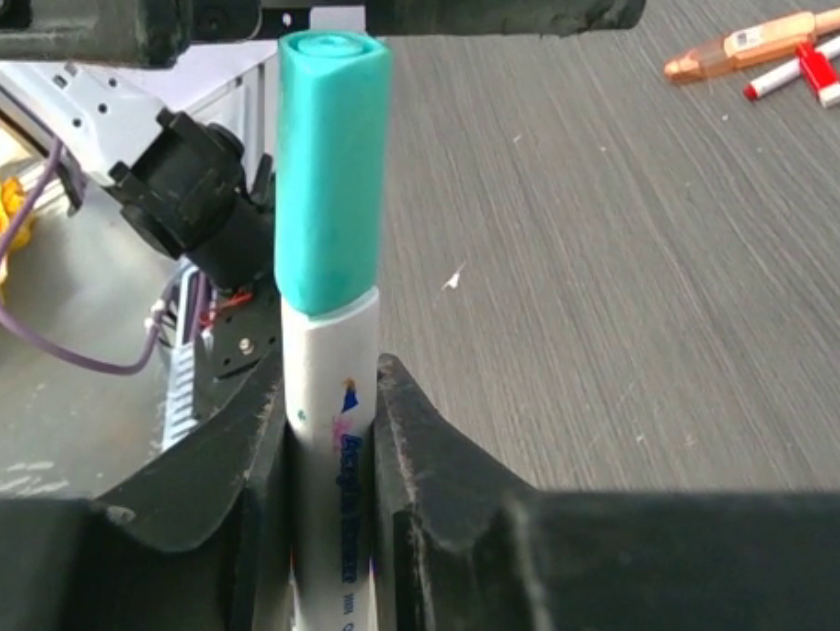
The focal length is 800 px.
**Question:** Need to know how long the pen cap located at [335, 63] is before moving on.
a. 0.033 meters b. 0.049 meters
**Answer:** a

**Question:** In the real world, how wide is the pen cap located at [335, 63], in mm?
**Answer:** 12 millimeters

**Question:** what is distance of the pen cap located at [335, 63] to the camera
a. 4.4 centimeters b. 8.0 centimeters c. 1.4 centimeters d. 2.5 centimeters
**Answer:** b

